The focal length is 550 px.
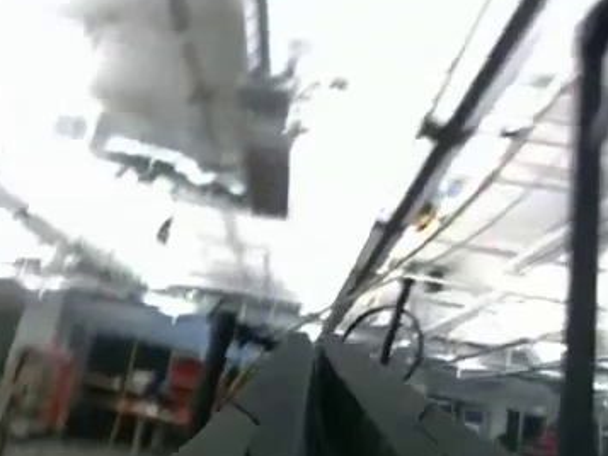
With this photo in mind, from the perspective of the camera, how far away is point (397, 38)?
2.55 meters

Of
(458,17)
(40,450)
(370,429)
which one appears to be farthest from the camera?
(40,450)

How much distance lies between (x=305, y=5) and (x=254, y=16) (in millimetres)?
244

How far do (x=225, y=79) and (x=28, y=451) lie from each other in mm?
3176

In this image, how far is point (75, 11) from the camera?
2.65 meters

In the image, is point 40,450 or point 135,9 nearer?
point 135,9

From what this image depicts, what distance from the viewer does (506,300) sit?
425.4 centimetres

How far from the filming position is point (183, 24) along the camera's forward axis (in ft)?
8.67

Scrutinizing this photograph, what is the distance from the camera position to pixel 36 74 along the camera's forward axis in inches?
120.96

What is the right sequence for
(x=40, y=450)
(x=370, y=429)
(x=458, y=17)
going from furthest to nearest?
(x=40, y=450) > (x=458, y=17) > (x=370, y=429)

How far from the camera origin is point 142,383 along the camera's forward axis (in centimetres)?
444.9

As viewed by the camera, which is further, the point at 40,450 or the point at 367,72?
the point at 40,450

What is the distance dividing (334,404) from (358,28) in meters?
2.62

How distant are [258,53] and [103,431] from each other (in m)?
3.22

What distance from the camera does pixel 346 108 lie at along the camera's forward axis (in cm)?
298.6

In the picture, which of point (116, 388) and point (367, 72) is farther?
point (116, 388)

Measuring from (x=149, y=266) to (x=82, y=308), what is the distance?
0.66 metres

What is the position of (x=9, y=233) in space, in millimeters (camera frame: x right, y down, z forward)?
(-2393, 46, 4318)

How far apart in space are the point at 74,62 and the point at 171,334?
247.4cm

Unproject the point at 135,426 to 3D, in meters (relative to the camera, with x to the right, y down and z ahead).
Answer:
(-1.373, 1.615, 4.320)

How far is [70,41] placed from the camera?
283.2cm

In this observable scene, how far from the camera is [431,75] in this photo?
106.72 inches

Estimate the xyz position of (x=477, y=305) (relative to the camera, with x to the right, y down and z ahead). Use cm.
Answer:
(132.4, 59.9, 430.1)
